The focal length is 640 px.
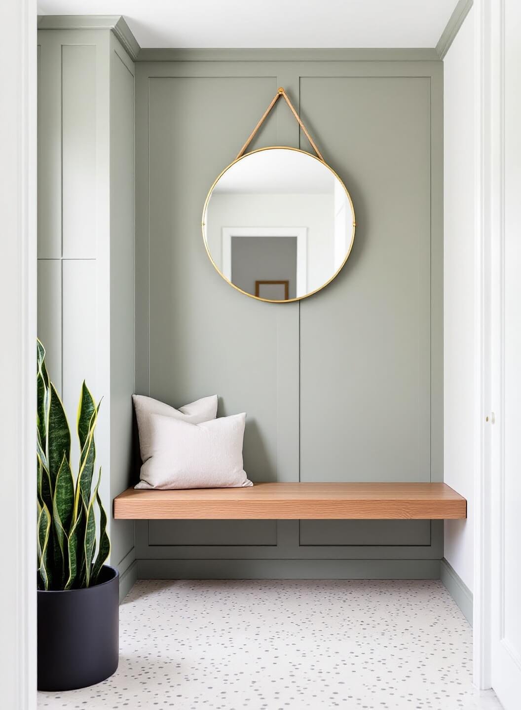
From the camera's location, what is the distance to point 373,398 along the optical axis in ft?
10.5

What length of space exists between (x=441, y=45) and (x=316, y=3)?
2.32 ft

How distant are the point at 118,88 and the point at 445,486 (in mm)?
2382

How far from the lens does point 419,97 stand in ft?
10.4

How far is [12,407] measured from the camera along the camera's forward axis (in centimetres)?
135

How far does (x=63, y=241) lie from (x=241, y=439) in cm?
121

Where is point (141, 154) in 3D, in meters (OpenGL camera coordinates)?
(-0.59, 0.99, -3.18)

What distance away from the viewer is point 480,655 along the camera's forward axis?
210 cm

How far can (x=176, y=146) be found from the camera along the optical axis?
3188 mm

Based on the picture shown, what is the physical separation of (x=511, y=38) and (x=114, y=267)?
1.77m

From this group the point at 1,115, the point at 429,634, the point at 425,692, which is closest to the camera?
the point at 1,115

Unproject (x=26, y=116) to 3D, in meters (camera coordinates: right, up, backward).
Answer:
(-0.51, 0.52, -1.42)

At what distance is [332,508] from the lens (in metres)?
2.78

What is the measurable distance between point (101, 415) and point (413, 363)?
1.51m

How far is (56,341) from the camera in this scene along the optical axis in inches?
111

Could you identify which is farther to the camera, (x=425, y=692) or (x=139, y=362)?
(x=139, y=362)

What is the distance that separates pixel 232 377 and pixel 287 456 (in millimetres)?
480

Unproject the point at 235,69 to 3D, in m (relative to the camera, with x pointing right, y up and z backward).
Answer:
(-0.12, 1.40, -3.16)

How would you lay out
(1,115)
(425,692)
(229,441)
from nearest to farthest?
(1,115), (425,692), (229,441)

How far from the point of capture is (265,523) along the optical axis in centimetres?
319

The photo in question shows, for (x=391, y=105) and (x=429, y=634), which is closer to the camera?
(x=429, y=634)

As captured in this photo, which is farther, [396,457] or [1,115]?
[396,457]

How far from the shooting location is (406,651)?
2.37 meters
